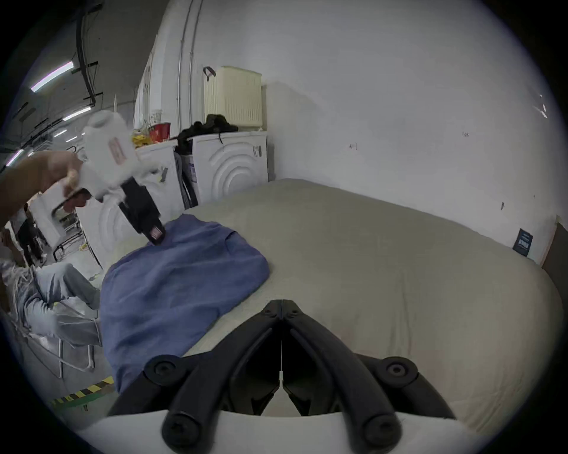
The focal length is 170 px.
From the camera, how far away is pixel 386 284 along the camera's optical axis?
0.965 ft

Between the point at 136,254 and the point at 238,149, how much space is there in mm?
804

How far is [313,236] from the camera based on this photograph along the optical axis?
468 mm

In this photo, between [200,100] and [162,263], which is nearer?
[162,263]

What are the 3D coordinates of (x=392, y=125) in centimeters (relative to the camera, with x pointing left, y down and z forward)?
(-57.2, -54.1, 66.0)

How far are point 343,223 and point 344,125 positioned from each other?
2.206 ft

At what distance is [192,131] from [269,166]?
70.8 centimetres

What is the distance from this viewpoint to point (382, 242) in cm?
43.2

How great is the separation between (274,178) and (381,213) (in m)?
0.947

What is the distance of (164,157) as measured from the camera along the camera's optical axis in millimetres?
622

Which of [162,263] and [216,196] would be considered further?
[216,196]

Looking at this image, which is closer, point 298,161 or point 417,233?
point 417,233

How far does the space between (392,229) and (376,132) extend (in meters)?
0.593

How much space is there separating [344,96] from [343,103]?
4.5 cm

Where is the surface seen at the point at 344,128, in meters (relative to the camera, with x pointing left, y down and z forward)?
(-0.357, -0.585, 0.842)

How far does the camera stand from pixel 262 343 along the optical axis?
6.6 cm

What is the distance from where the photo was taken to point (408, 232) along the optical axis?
0.479 metres

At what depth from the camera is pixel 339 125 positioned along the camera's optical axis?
85.4 centimetres

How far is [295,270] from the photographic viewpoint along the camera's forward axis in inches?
13.76

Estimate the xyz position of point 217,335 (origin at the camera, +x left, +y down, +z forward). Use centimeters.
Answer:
(10.6, 17.2, 21.8)

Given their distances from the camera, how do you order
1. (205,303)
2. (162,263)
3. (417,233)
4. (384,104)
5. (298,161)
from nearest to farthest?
(205,303) → (162,263) → (417,233) → (384,104) → (298,161)

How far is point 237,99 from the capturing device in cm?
87.3

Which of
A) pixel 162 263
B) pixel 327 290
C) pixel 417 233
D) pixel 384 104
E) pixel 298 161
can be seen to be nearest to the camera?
pixel 327 290
